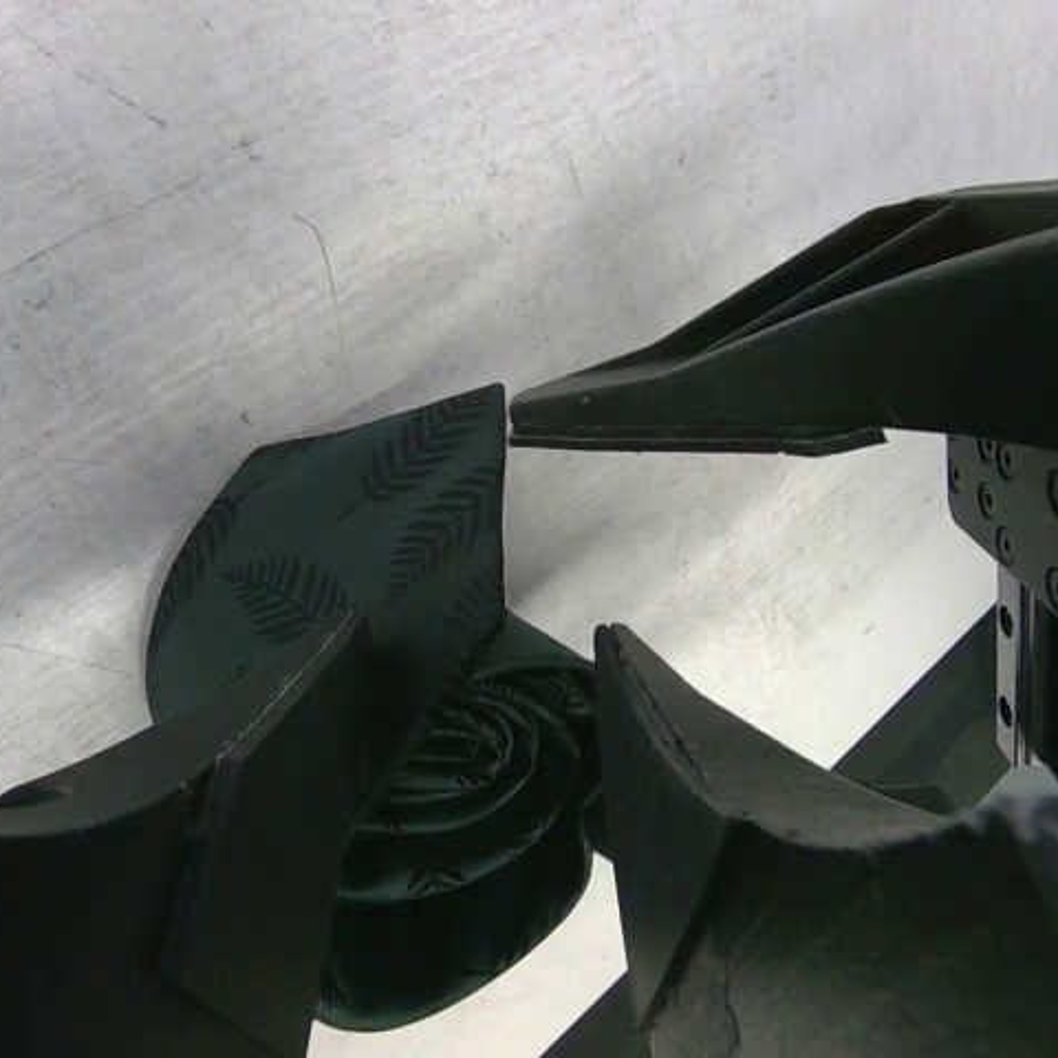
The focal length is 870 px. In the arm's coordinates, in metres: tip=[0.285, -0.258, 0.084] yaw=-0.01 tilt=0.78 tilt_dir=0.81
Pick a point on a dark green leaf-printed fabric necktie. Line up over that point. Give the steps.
Dark green leaf-printed fabric necktie: pixel (373, 519)
Spot straight below the gripper: (471, 632)
Error right in the image: about -0.007 m
Error up in the image: about 0.015 m
Image right, in the arm's axes = (cos(yaw), sin(yaw)) = (cos(-0.01), sin(-0.01)) = (1.000, -0.010)
Image up, in the arm's axes = (-sin(yaw), cos(yaw)) = (0.010, 1.000)
Move = error right * image right + error up * image up = -0.007 * (1.000, -0.010) + 0.015 * (0.010, 1.000) = (-0.007, 0.015) m
Target = tip + move = (0.285, -0.258) + (-0.007, 0.015) = (0.278, -0.243) m
Length of the move = sqrt((-0.007)^2 + 0.015^2) = 0.017 m
Lined up before the move (within 0.02 m)? 0.017 < 0.02, so yes
